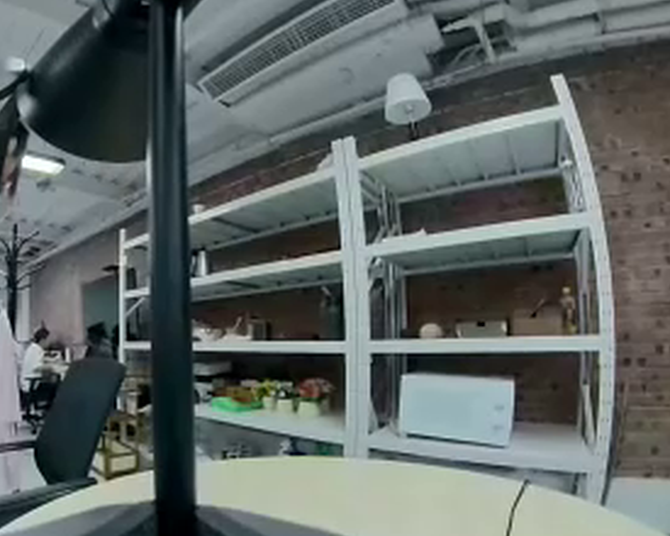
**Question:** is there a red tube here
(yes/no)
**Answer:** no

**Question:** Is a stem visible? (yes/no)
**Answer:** yes

